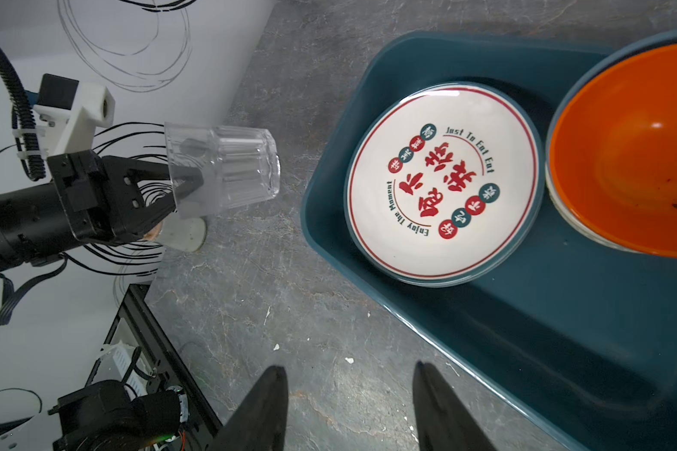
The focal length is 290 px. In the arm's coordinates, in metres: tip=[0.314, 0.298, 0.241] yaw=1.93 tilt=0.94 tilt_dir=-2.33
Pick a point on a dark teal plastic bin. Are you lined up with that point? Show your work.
Dark teal plastic bin: pixel (526, 336)
Where the gripper would land if lowered vertically: (449, 347)
Gap right in the picture ~ 0.052 m
Gap up in the picture ~ 0.006 m
Picture right, in the arm's axes = (cos(yaw), sin(yaw)) = (cos(1.93), sin(1.93)) = (-0.352, 0.936)
Picture up, in the arm's axes = (-sin(yaw), cos(yaw)) = (-0.936, -0.352)
Move = gap right * picture right + gap up * picture up = 0.052 * (-0.352, 0.936) + 0.006 * (-0.936, -0.352) = (-0.024, 0.047) m
Target = tip + move = (0.314, 0.298) + (-0.024, 0.047) = (0.290, 0.345) m
Distance to move = sqrt((-0.024)**2 + 0.047**2) = 0.053 m
Lined up (within 0.02 m)? 0.053 >= 0.02, so no
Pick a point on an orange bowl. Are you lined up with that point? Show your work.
Orange bowl: pixel (669, 148)
Where the gripper would land if lowered vertically: (449, 347)
Gap right in the picture ~ 0.149 m
Gap up in the picture ~ 0.112 m
Picture right, in the arm's axes = (cos(yaw), sin(yaw)) = (cos(1.93), sin(1.93)) = (-0.352, 0.936)
Picture up, in the arm's axes = (-sin(yaw), cos(yaw)) = (-0.936, -0.352)
Move = gap right * picture right + gap up * picture up = 0.149 * (-0.352, 0.936) + 0.112 * (-0.936, -0.352) = (-0.157, 0.100) m
Target = tip + move = (0.314, 0.298) + (-0.157, 0.100) = (0.157, 0.398) m
Distance to move = sqrt((-0.157)**2 + 0.100**2) = 0.186 m
Lined up (within 0.02 m)? 0.186 >= 0.02, so no
